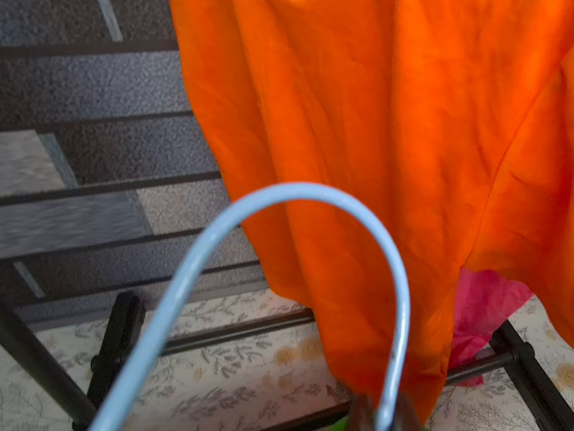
[request] is the point at (89, 144) closer than 9 inches to the camera
[reply] No
[request] I'm trying to figure out how much farther back the point at (124, 42) is than the point at (508, 97). Any idea (inches)?
[reply] ~13.0 inches
[request] Has the point at (333, 276) got more than 35 inches of space between it and the camera?
[reply] No
[request] Tell me if the point at (100, 245) is beyond 20 inches from the camera.
[reply] Yes
